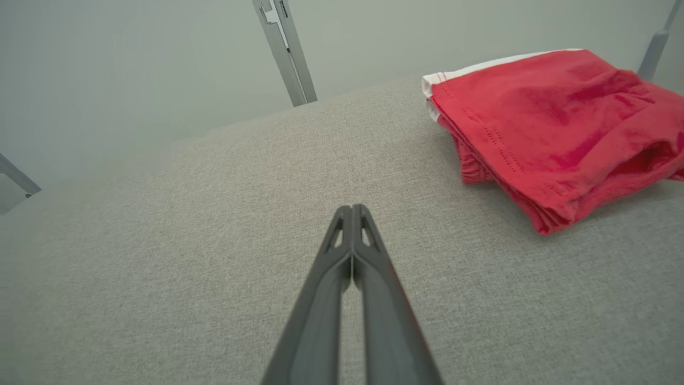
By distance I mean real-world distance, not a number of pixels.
(1) Tell me the distance between the spot at (x=561, y=285) and the spot at (x=63, y=244).
Solution: 470 millimetres
(2) i need the depth for the spot at (x=196, y=164)
Solution: 351 millimetres
(3) Let me know the depth of the spot at (x=568, y=83).
Solution: 181 millimetres
(4) Is the spot at (x=442, y=79) or is the spot at (x=63, y=244) the farther one from the camera?
Solution: The spot at (x=63, y=244)
(5) Identify the one closer to the camera: the spot at (x=561, y=285) or the spot at (x=357, y=38).
Solution: The spot at (x=561, y=285)
(6) dist the spot at (x=357, y=38) to the spot at (x=442, y=79)?
Solution: 492 millimetres
(7) So how far is the spot at (x=568, y=83) from the spot at (x=196, y=164)?
Solution: 397 millimetres
